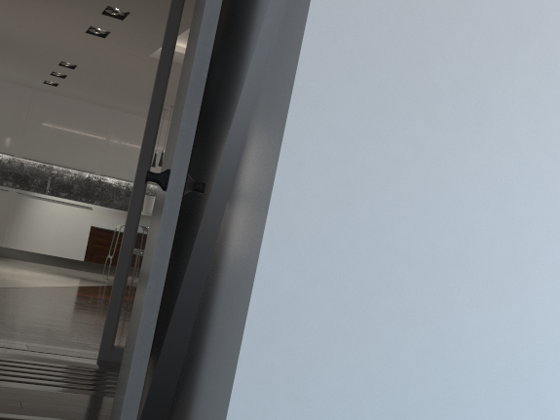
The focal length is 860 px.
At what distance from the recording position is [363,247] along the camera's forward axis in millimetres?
1725

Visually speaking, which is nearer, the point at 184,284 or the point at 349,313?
the point at 349,313

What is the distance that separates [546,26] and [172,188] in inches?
39.8

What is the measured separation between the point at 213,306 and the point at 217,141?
0.52m

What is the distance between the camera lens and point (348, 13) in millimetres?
1725

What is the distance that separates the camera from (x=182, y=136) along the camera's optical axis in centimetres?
225

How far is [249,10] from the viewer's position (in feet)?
8.07

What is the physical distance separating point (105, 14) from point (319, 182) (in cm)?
618

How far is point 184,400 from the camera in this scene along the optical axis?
2.55m

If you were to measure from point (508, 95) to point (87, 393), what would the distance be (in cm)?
300

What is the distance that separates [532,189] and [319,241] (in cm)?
48

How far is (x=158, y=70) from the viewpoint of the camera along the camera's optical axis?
5.33 m

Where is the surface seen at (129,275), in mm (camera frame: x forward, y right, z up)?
(5312, -900, -397)

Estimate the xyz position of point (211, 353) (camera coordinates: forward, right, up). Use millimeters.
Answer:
(2123, -165, -351)

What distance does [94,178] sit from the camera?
45.6 feet

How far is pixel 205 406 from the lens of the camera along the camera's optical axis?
202 centimetres

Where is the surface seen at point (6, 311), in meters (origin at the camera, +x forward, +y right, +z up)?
(6.77, -2.05, -0.77)

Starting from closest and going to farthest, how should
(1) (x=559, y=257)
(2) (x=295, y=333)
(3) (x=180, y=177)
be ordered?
1. (2) (x=295, y=333)
2. (1) (x=559, y=257)
3. (3) (x=180, y=177)

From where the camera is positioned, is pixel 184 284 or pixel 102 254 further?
pixel 102 254

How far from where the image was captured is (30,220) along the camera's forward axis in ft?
42.5

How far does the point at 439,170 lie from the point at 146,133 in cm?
375

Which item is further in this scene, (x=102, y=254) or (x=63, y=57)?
(x=102, y=254)

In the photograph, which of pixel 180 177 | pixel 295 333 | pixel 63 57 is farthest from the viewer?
pixel 63 57
